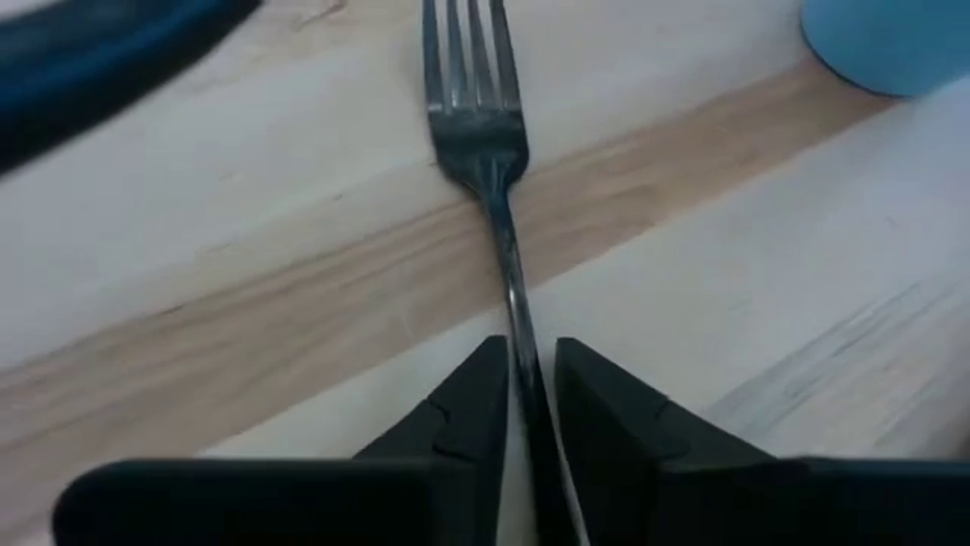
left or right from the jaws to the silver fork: left
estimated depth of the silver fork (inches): 5
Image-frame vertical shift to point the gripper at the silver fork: up
